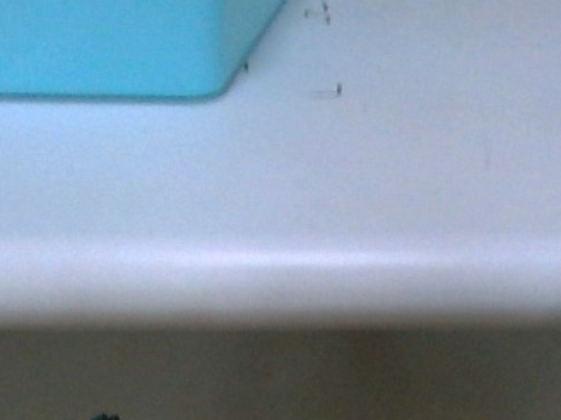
sensor-to-spot at pixel (137,130) distance (meters):
0.294
sensor-to-spot at pixel (141,127) distance (meters):
0.297
sensor-to-spot at pixel (48,115) distance (meters):
0.308
sensor-to-spot at pixel (310,296) distance (meters):
0.211
sensor-to-spot at pixel (202,38) distance (meters):
0.315
sensor-to-spot at pixel (250,120) distance (meters):
0.307
